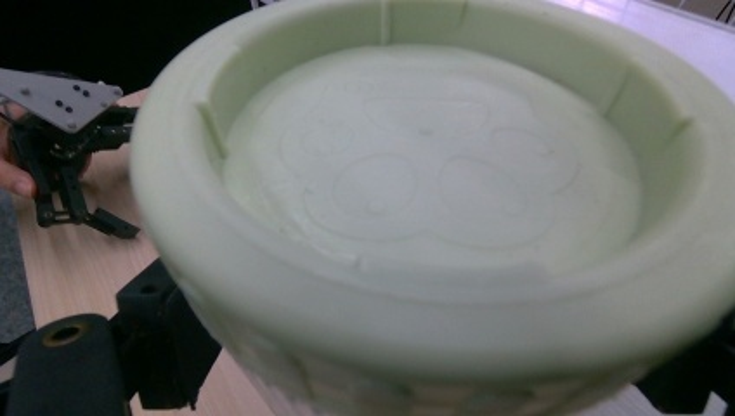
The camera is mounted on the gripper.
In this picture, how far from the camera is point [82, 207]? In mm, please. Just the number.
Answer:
325
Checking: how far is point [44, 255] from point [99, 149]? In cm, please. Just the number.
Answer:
11.1
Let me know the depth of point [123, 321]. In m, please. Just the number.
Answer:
0.074
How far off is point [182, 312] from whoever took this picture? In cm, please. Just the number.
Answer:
7.7
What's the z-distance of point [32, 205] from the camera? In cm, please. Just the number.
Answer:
38.7
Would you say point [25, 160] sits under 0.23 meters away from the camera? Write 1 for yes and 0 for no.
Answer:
0
